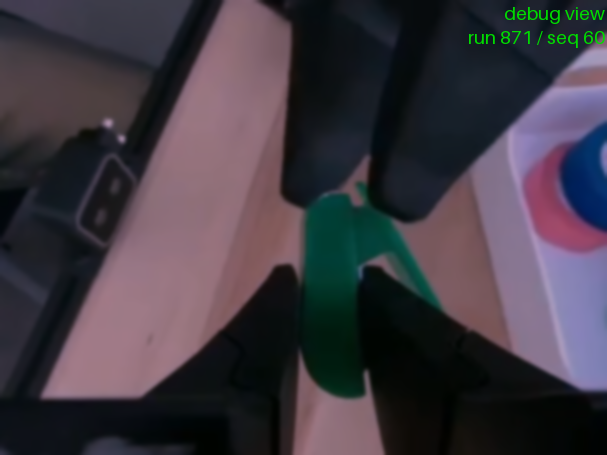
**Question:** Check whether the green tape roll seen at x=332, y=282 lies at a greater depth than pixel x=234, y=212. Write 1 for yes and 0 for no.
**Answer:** 0

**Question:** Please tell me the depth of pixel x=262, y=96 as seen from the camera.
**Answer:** Looks like 0.323 m.

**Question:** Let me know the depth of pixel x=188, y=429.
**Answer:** Looks like 0.036 m.

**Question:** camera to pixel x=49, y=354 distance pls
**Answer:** Depth: 0.266 m.

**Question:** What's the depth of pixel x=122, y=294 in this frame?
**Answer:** 0.281 m from the camera.

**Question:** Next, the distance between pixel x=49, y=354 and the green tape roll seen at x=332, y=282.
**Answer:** About 0.230 m, straight-line.

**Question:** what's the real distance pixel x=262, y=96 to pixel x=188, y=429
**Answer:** That's roughly 0.305 m.

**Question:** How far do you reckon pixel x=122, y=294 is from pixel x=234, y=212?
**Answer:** Roughly 0.078 m.

